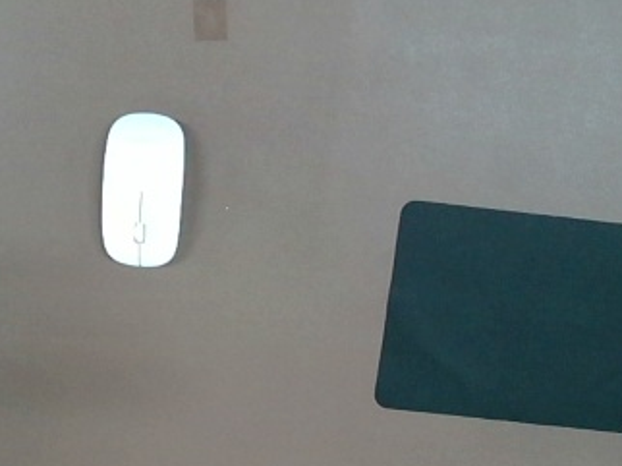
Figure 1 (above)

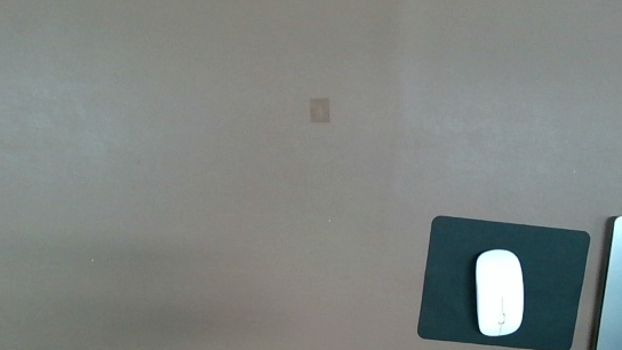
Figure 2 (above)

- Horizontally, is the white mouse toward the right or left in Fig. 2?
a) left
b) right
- b)
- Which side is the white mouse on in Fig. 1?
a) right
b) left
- b)
